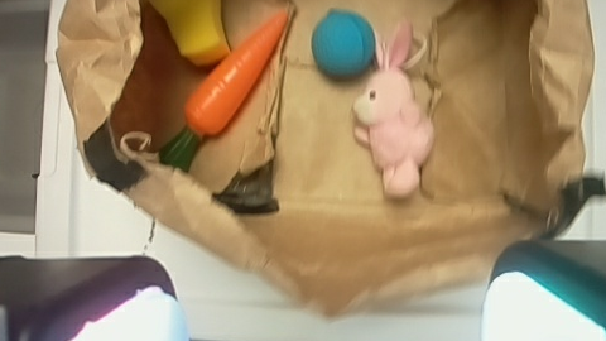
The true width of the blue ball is 4.0 cm.
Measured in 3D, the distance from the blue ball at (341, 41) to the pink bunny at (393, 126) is 6.1 cm.
